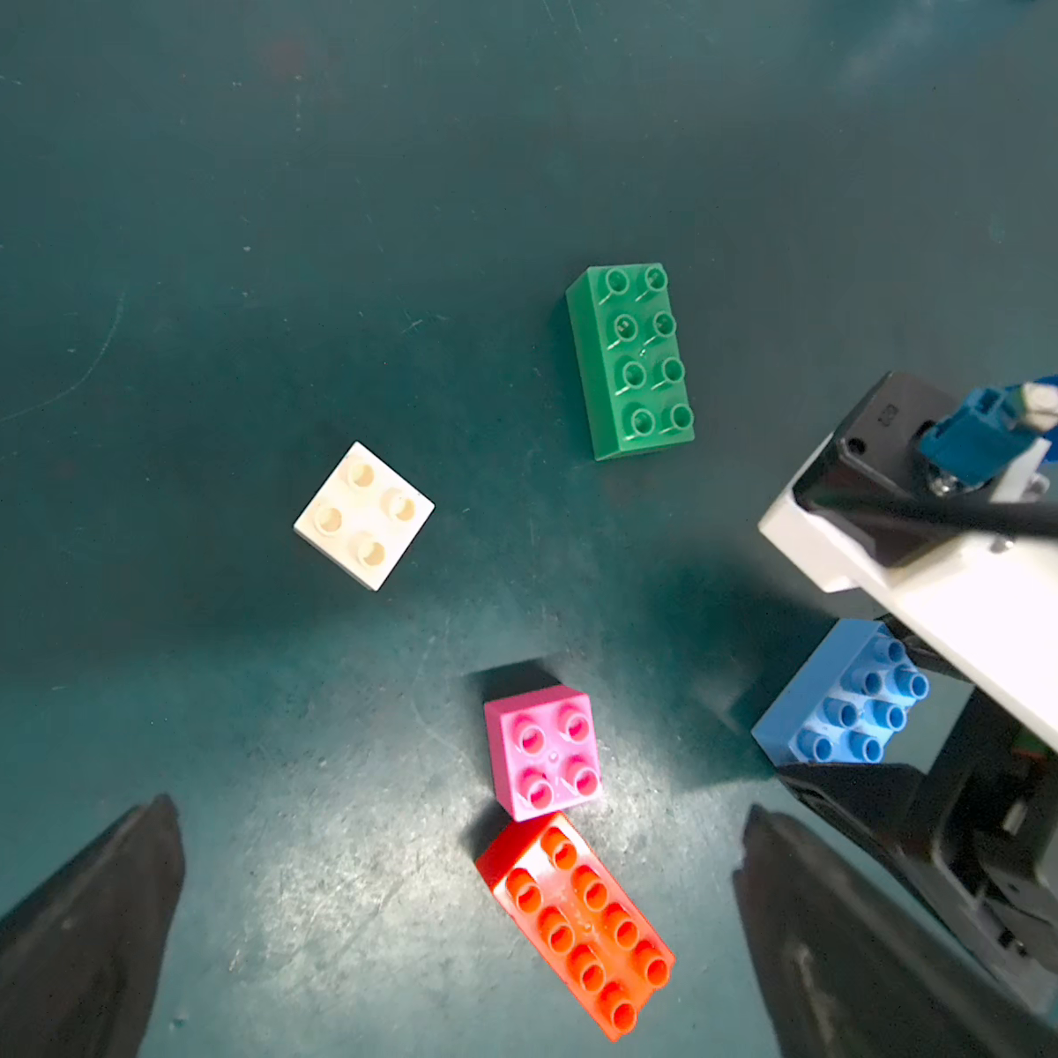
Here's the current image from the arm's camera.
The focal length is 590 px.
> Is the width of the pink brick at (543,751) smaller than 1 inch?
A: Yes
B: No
B
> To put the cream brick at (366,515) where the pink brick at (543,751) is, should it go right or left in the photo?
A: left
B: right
B
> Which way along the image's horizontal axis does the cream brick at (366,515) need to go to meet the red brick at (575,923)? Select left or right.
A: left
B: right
B
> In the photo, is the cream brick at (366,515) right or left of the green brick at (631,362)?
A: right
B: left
B
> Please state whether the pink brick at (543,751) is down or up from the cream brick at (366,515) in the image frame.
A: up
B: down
B
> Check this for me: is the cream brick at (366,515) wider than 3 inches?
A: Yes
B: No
B
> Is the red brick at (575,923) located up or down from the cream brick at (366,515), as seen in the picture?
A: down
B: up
A
